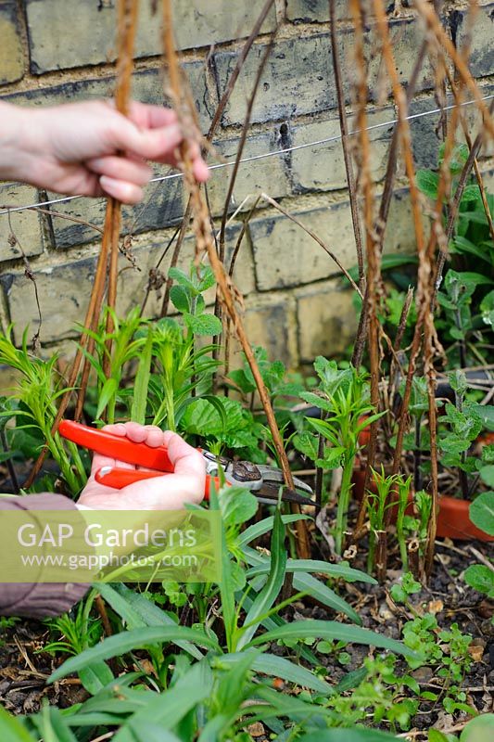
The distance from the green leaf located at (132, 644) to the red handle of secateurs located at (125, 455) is 16.9 centimeters.
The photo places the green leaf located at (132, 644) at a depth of 90.2 centimeters.
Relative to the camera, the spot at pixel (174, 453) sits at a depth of 100.0 centimeters.
